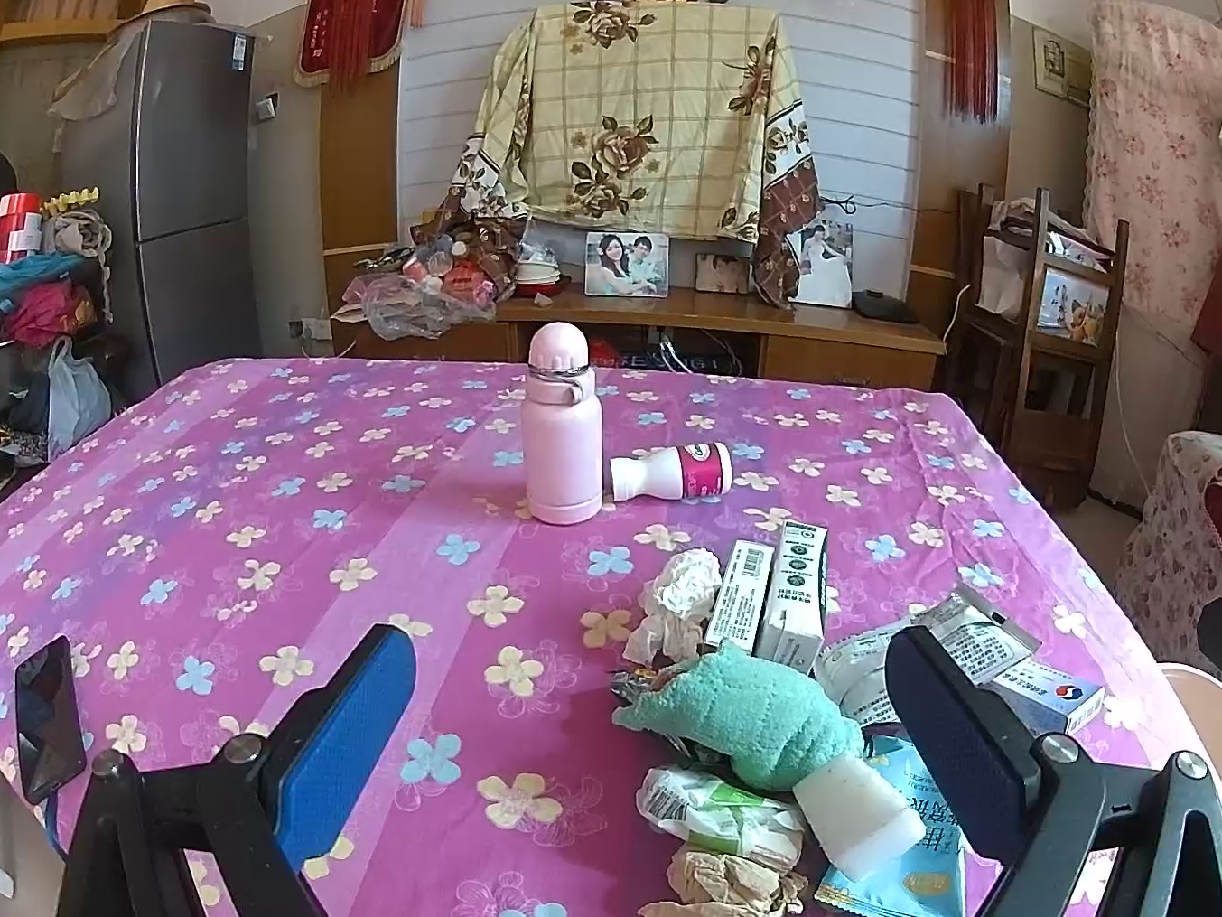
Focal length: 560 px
<question>Is the pink flask located at column 559, row 411's width under 90 mm?
Options: No | Yes</question>
<answer>Yes</answer>
<question>Before I go further, how long is the pink flask located at column 559, row 411?
Options: 345 mm | 171 mm</question>
<answer>171 mm</answer>
<question>closest to cam between the pink flask located at column 559, row 411 and the blue snack packet located at column 916, row 893?
Options: the pink flask | the blue snack packet</question>
<answer>the blue snack packet</answer>
<question>What is the distance between the small bottle located at column 675, row 472 and the pink flask located at column 559, row 411, measured point to point?
Options: 188 mm | 125 mm</question>
<answer>125 mm</answer>
